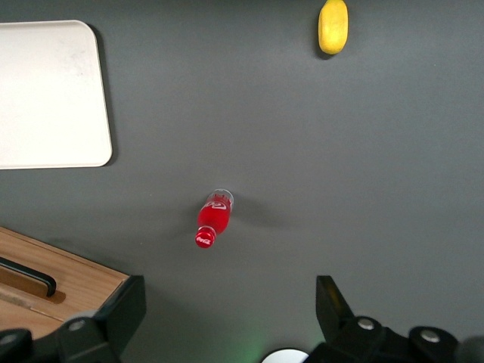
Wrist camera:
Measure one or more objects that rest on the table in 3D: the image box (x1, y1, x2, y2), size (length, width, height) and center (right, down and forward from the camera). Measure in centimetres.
- red coca-cola bottle: [195, 189, 234, 248]; [4.9, 4.3, 18.2]; [-4.5, 5.1, 51.4] cm

